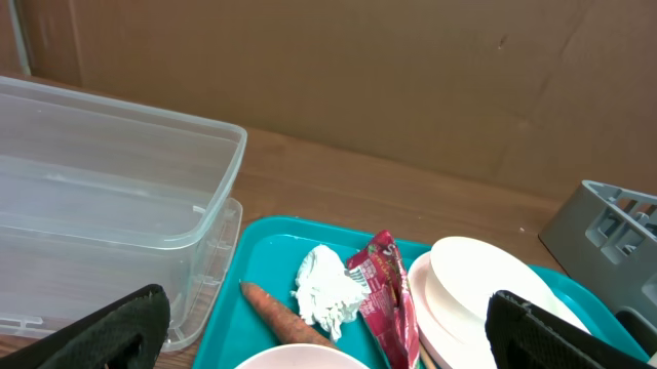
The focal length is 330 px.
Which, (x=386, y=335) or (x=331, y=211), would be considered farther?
(x=331, y=211)

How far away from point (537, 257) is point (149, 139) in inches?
20.08

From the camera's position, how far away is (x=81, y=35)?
1.853 feet

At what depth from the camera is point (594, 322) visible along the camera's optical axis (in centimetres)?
36.5

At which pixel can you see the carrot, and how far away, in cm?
(282, 315), 25.8 cm

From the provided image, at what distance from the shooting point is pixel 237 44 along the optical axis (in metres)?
0.550

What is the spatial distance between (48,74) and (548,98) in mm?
888

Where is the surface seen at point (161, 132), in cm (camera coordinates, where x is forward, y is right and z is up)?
(33.6, -17.0, 5.4)

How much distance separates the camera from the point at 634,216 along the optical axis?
0.484 meters

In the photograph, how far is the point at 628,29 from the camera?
499 mm

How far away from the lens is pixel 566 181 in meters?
0.632

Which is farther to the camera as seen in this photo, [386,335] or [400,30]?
[400,30]

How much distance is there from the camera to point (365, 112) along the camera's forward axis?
591mm

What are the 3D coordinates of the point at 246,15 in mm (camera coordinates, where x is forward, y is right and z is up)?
(527, -131, 271)

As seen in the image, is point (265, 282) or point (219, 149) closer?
point (265, 282)

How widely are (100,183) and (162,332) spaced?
1.151 ft

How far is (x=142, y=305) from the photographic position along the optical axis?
0.082 meters

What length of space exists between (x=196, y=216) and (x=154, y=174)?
6.9cm
